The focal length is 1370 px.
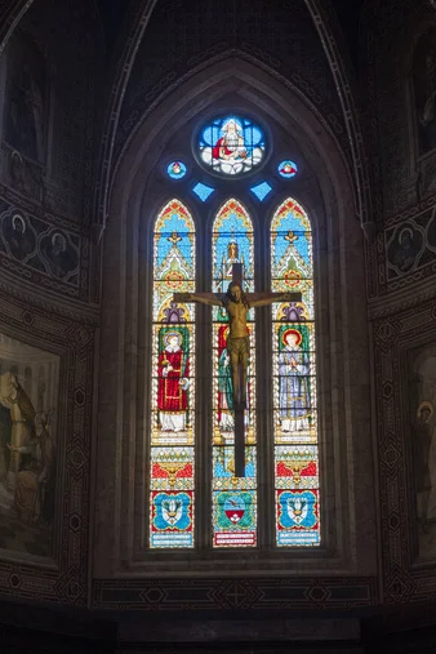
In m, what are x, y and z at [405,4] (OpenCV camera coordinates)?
(3.17, -5.45, 23.17)

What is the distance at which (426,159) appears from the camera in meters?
22.2

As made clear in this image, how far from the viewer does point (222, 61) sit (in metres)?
23.9

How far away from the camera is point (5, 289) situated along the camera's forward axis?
20927 mm

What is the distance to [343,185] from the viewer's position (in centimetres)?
2317

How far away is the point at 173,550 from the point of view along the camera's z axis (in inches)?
841

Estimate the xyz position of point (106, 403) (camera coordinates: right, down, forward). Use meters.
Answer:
(-1.77, 1.21, 21.81)

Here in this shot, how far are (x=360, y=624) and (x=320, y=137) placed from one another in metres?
8.31

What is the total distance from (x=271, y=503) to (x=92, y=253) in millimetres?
5067

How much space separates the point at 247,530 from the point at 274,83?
7778 millimetres

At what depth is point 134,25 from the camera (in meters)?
22.8

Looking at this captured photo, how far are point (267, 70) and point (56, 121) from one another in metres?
3.79

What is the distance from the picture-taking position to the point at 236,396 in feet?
71.5

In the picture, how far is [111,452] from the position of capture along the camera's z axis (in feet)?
70.6

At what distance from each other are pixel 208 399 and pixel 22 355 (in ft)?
10.3

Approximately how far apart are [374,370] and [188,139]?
5.42 meters

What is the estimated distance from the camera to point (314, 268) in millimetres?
22933

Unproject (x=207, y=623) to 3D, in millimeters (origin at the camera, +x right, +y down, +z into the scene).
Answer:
(-164, 4434, 20565)
